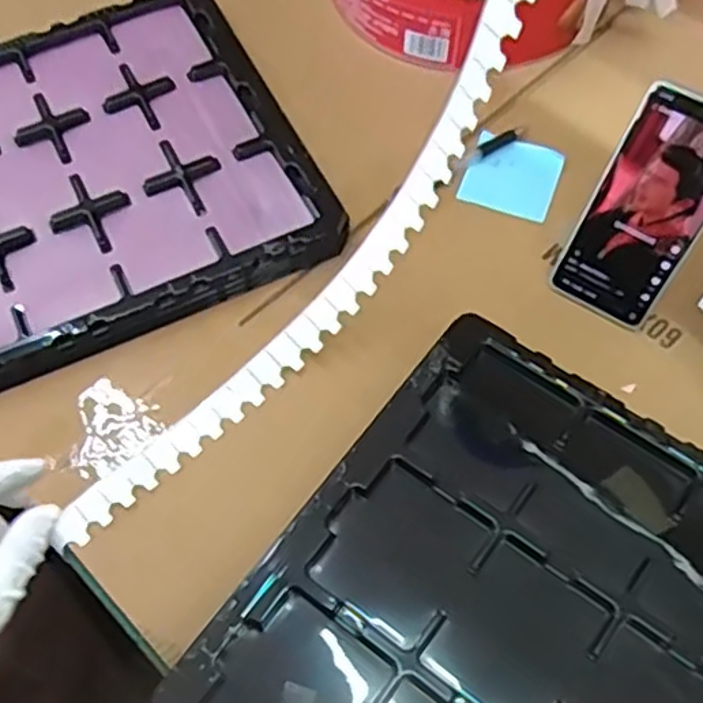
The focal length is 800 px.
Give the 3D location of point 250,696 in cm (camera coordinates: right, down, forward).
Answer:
(-6.0, 20.2, 45.0)

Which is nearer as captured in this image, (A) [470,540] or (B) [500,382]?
(A) [470,540]

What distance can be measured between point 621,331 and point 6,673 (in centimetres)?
52.1

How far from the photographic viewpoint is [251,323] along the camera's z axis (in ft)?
2.09

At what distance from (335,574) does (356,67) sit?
47.9 cm

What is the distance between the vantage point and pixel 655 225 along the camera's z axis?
59.0 cm

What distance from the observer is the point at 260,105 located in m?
0.71

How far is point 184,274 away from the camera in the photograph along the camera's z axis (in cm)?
61.9

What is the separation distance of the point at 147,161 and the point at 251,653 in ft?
1.37

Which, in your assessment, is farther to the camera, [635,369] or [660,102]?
[635,369]

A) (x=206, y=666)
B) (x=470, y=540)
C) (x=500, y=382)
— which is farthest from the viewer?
(x=500, y=382)

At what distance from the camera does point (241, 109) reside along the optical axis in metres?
0.71

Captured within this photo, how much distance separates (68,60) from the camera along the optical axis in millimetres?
736

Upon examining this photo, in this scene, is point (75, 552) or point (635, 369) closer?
point (75, 552)

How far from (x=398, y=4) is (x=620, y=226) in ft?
0.97

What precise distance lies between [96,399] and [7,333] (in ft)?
0.30

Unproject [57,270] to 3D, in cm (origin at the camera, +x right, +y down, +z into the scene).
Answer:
(-23.6, -6.4, 62.9)

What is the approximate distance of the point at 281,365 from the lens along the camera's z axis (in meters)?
0.61

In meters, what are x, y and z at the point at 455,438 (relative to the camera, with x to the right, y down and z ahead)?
(0.068, 0.059, 0.534)

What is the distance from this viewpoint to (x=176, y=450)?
57.9 cm

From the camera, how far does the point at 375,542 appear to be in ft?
1.65

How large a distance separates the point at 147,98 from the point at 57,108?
0.08m

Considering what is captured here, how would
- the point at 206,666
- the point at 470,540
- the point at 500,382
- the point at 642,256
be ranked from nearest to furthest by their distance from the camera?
the point at 206,666
the point at 470,540
the point at 500,382
the point at 642,256
